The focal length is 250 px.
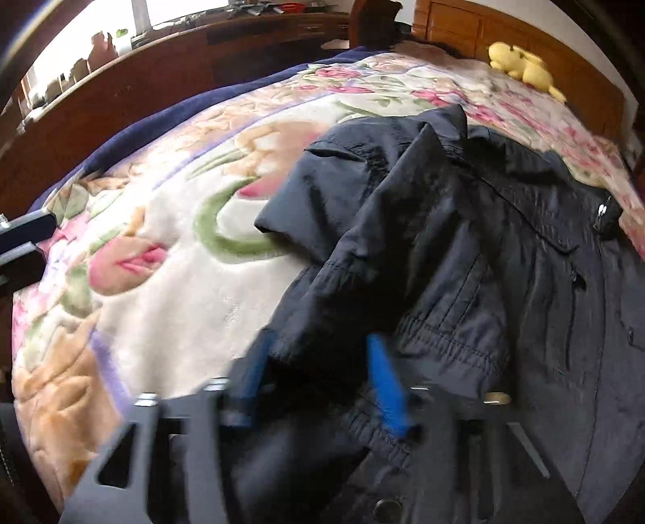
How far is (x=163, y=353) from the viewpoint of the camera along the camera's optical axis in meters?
0.16

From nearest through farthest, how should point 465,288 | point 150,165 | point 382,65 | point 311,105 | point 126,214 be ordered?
point 465,288, point 126,214, point 150,165, point 311,105, point 382,65

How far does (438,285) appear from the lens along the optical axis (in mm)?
148

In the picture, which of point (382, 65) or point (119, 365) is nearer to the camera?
point (119, 365)

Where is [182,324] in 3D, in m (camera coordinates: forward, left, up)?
(0.178, 0.116, -0.043)

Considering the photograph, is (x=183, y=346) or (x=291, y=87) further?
(x=291, y=87)

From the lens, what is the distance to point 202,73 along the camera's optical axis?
2.305 ft

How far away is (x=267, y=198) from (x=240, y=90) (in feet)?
1.51

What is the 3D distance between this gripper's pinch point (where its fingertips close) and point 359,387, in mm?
35

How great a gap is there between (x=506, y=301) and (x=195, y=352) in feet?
0.80

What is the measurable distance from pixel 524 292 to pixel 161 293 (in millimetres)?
322

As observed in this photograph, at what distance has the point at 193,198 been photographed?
0.863 ft

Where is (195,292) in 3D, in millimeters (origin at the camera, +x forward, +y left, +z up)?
(194, 110, -17)

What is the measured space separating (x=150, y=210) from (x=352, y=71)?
68.7cm

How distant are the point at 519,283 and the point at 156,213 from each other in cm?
39.9

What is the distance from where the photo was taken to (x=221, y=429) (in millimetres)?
55

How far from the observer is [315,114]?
14.63 inches

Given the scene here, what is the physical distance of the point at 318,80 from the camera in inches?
19.97

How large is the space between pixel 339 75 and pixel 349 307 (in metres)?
0.70

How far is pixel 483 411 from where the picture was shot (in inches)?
2.24

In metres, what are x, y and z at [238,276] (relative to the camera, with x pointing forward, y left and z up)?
(0.199, 0.071, -0.004)

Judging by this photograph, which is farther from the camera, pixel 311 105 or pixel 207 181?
pixel 311 105

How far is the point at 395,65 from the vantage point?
63.8 centimetres

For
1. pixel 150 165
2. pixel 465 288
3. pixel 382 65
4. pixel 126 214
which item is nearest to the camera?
pixel 465 288

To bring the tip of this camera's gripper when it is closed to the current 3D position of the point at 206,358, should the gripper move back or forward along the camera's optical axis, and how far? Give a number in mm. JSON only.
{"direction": "forward", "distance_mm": 33}

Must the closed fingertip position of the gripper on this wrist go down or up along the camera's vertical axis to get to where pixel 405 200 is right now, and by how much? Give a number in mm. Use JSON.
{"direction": "up", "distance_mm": 83}

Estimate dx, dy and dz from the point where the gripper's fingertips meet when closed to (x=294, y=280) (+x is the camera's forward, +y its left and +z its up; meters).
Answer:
(0.061, 0.024, 0.030)
